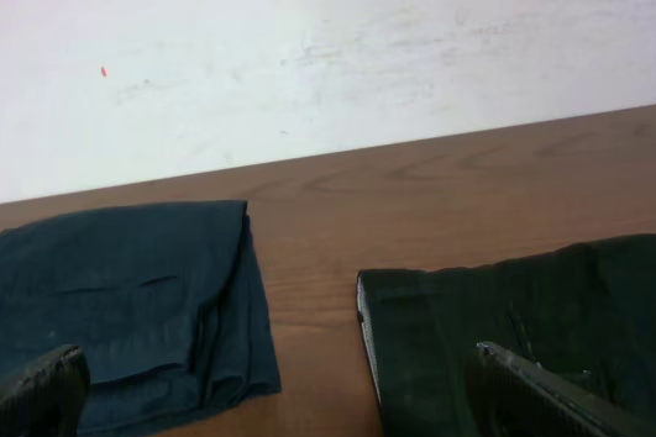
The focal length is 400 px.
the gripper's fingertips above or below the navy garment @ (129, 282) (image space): below
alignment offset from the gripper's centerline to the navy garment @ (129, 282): 119mm left, 110mm down
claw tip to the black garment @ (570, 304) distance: 285mm
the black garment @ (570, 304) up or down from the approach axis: down
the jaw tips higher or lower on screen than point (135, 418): higher
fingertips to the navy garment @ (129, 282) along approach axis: 194mm
